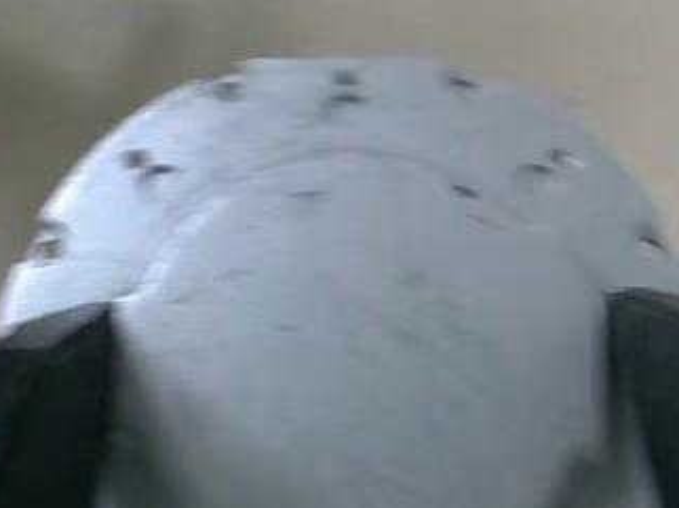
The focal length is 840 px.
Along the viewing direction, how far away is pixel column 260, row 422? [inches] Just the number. 4
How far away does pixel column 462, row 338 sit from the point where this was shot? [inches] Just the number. 4
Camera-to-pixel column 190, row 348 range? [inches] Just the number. 4
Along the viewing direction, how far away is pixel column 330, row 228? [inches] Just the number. 4
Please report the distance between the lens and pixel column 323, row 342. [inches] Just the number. 4
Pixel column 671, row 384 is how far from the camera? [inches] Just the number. 3
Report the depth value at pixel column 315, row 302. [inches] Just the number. 4
